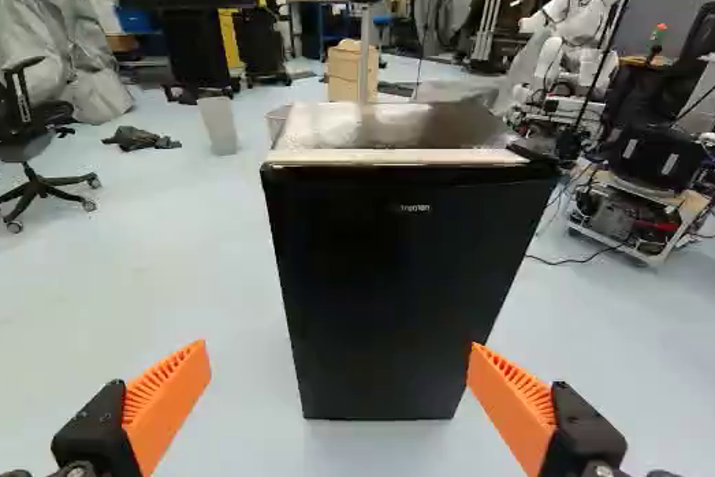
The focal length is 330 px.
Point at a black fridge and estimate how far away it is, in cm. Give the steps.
Location: (397, 278)
Edge pixels: (276, 262), (521, 259)
Size in the image = √((521 - 276)² + (262 - 259)²) = 245 px
True size ≈ 45.0 cm
Depth = focal length · true size / size in the image = 330 · 45.0 / 245 = 60.6 cm
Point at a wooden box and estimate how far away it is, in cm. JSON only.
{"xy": [349, 69], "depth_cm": 332.9}
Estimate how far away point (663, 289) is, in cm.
145.2
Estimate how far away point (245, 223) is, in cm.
185.2
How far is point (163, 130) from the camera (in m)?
3.194
